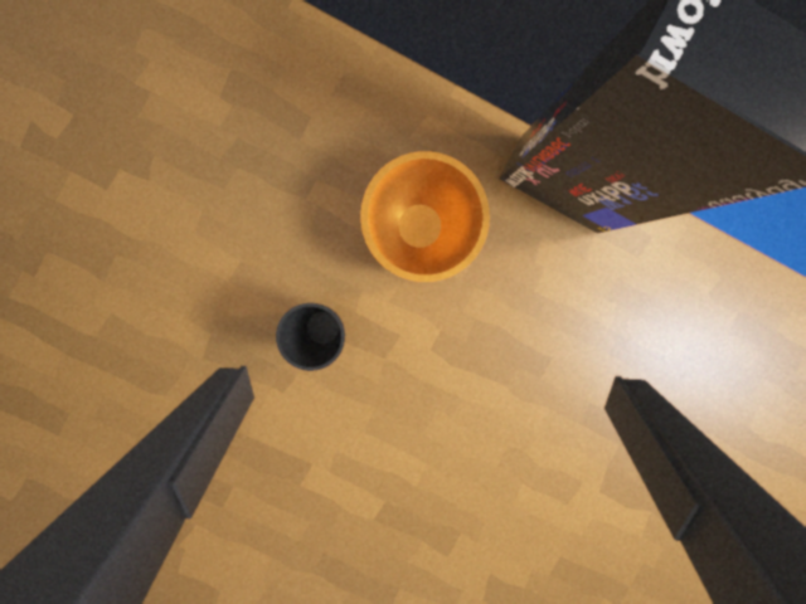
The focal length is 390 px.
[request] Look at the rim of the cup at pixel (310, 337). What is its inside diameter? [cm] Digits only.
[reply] 4.2
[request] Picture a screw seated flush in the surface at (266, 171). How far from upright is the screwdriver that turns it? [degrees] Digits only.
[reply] 0
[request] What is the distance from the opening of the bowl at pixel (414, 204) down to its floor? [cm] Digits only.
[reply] 4.4
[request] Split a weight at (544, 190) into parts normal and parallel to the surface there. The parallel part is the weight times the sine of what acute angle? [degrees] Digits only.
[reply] 90
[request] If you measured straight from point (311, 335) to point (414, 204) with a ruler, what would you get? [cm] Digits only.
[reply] 13.7
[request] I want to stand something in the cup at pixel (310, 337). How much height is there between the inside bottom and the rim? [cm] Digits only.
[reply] 5.4
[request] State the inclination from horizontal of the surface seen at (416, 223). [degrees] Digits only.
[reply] 0
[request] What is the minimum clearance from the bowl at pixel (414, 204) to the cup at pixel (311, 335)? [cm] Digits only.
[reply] 4.7
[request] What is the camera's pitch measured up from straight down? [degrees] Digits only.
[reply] 4
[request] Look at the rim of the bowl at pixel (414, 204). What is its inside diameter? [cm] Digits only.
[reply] 8.2
